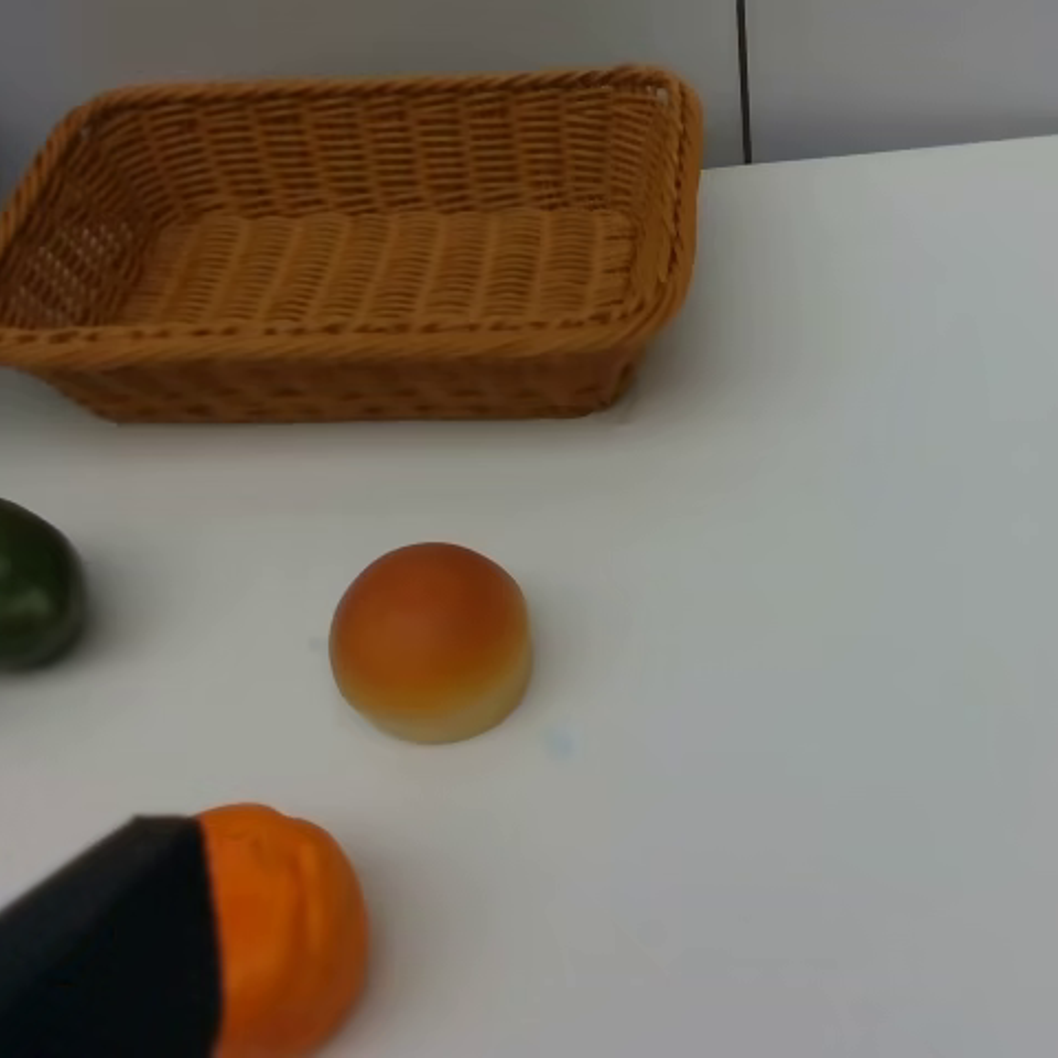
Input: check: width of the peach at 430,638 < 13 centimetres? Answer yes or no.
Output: Yes.
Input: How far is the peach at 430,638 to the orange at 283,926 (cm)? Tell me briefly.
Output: A string stretched from the peach at 430,638 to the orange at 283,926 would measure 10.3 centimetres.
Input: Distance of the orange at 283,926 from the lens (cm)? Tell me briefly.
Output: Seen from the camera, the orange at 283,926 lies at a depth of 34.5 centimetres.
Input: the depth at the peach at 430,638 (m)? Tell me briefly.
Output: In camera coordinates, the peach at 430,638 has a depth of 0.419 metres.
